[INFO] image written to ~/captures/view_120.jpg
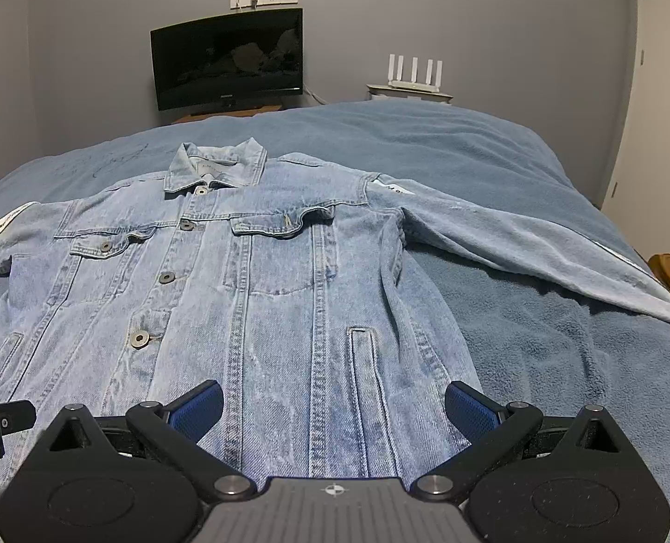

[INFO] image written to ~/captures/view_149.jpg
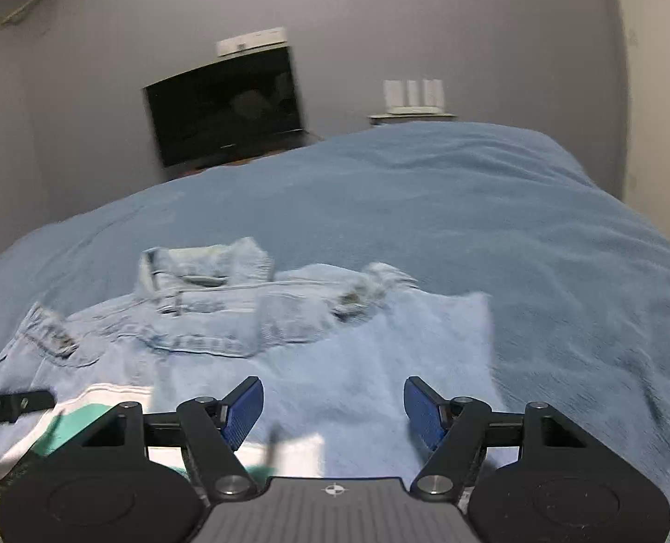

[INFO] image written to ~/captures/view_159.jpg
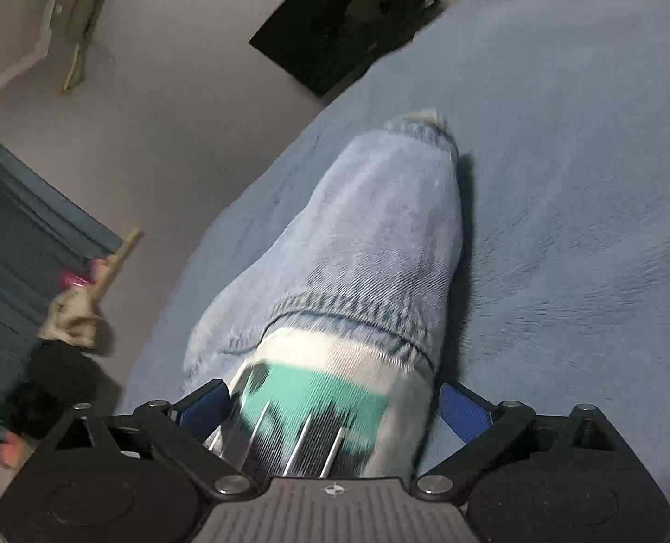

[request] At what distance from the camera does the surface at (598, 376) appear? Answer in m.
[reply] 0.14 meters
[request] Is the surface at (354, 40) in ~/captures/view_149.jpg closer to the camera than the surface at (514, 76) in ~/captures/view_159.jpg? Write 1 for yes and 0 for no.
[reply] 0
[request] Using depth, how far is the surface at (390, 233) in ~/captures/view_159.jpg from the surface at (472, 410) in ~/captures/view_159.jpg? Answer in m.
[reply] 0.13 meters
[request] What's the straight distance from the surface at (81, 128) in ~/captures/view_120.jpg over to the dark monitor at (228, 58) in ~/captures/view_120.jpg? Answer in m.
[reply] 1.04 meters
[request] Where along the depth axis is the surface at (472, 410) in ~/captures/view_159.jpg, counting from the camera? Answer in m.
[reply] 0.09 meters
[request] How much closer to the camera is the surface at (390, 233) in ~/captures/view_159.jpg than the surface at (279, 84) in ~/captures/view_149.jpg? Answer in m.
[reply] 1.19 meters
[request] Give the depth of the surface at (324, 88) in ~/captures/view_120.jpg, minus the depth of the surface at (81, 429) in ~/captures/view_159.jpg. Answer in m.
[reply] 1.57 meters
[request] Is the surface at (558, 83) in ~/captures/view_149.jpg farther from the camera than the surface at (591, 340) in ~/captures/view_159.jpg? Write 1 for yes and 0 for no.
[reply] 1
